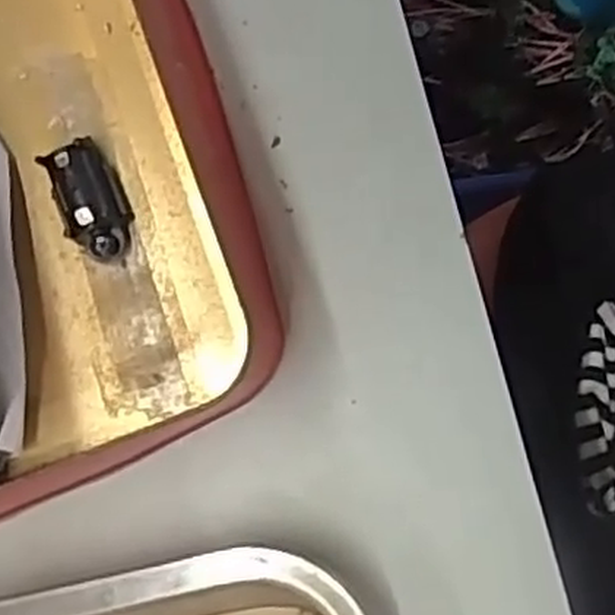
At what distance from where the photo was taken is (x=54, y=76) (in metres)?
0.279

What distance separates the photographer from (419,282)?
12.74 inches

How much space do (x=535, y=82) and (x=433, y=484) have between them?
1.809 ft

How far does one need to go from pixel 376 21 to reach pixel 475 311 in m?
0.116

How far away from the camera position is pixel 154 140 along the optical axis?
0.272m

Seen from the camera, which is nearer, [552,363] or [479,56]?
[552,363]

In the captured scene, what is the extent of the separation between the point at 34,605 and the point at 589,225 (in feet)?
1.077

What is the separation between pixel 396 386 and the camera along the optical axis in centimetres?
32.3

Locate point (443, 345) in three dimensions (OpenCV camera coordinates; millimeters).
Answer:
(48, 12, 323)

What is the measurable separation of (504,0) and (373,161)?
1.722 feet

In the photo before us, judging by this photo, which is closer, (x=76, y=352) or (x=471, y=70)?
(x=76, y=352)

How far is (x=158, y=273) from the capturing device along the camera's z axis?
26.9 centimetres

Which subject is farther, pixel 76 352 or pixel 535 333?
pixel 535 333

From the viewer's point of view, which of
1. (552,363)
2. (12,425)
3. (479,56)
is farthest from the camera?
(479,56)

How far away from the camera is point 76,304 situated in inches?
10.70

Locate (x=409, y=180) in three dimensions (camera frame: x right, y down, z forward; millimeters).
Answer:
(37, -46, 329)

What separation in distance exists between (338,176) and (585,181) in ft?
0.759

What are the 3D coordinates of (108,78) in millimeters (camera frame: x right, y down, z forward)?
(-61, -70, 276)

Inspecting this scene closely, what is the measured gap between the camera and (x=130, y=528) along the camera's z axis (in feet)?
1.061

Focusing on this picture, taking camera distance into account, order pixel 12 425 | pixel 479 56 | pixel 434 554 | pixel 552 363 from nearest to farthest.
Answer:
pixel 12 425
pixel 434 554
pixel 552 363
pixel 479 56

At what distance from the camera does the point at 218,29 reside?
0.337 m

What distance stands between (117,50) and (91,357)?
0.304 ft

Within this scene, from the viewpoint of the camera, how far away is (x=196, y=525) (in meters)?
0.324
